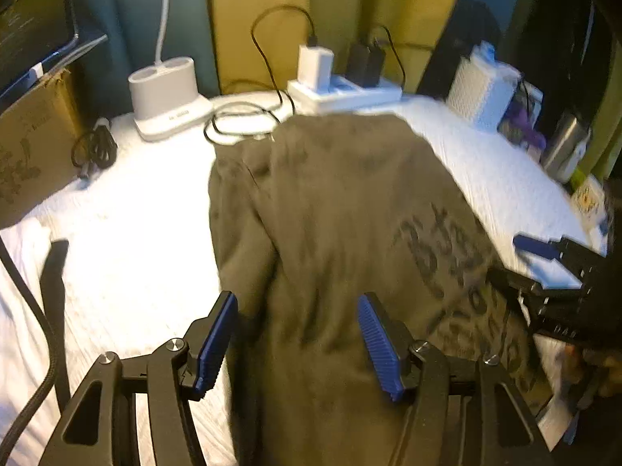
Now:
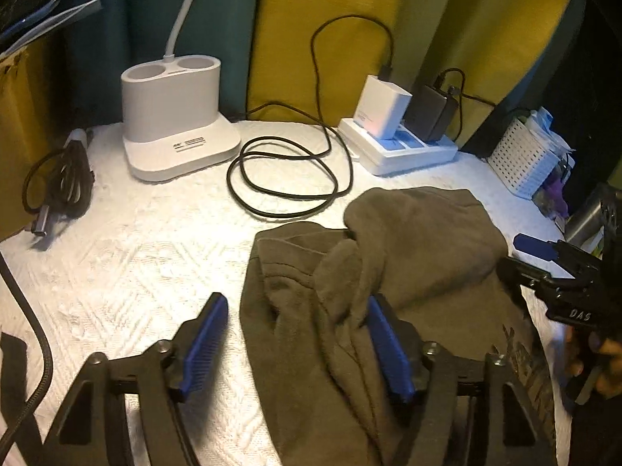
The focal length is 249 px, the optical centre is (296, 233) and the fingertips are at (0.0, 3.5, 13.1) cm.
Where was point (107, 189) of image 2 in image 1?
[127, 150]
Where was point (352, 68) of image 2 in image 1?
[288, 44]
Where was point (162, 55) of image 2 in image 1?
[153, 61]
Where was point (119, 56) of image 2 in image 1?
[124, 67]
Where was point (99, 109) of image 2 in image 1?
[113, 101]
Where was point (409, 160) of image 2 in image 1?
[346, 102]
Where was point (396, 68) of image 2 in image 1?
[319, 36]
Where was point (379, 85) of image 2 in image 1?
[307, 51]
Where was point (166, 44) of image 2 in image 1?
[155, 54]
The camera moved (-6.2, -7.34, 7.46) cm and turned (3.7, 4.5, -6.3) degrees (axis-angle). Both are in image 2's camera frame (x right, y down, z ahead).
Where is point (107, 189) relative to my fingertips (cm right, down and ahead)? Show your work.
Same point in image 1: (127, 150)
Lens distortion: too large to triangulate
Depth by eye ≈ 15.0 cm
Right of the camera ≈ -14.7 cm
Down from the camera ≈ -3.4 cm
Offset = (right, down, depth) − fingertips = (-14.7, -3.4, 15.0) − (0.0, 3.5, 13.1) = (-14.7, -6.9, 1.9) cm
Would closing now pinch that exact spot? no
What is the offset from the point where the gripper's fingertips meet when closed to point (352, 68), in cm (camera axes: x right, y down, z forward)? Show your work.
Same point in image 1: (288, 44)
Lens distortion: too large to triangulate
Depth by eye ≈ 20.3 cm
Right of the camera ≈ 5.6 cm
Down from the camera ≈ -16.5 cm
Offset = (right, down, depth) − fingertips = (5.6, -16.5, 20.3) − (0.0, 3.5, 13.1) = (5.6, -20.0, 7.2) cm
Would closing now pinch that exact spot? no
